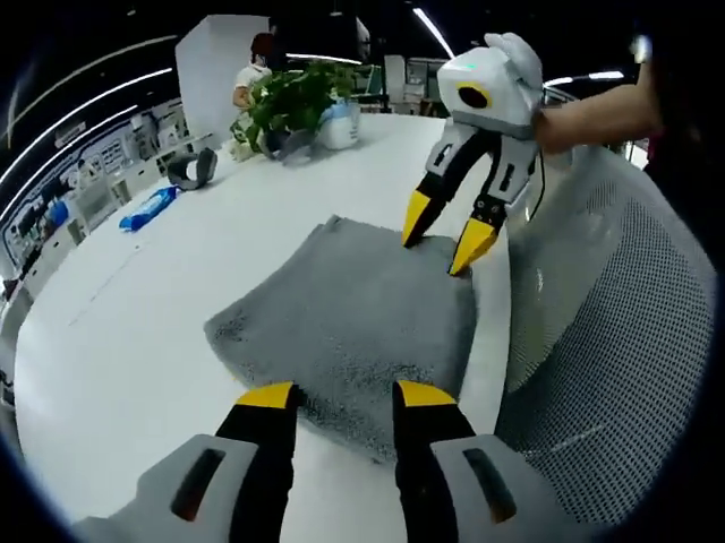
**Camera distance of the grey towel located at (346, 311)?**
About 16.4 centimetres.

**the depth at the surface at (327, 321)?**
About 15.8 centimetres.

**Give me the depth of the surface at (420, 283).**
About 17.6 centimetres.

**I want to know how far the potted plant located at (297, 96) is from the camera.**
About 48.1 centimetres.

**Measure the straight-line distance from the grey towel located at (346, 311) to the potted plant located at (297, 96).**
About 59.7 centimetres.

**i need the depth for the surface at (300, 308)**
About 17.0 centimetres.

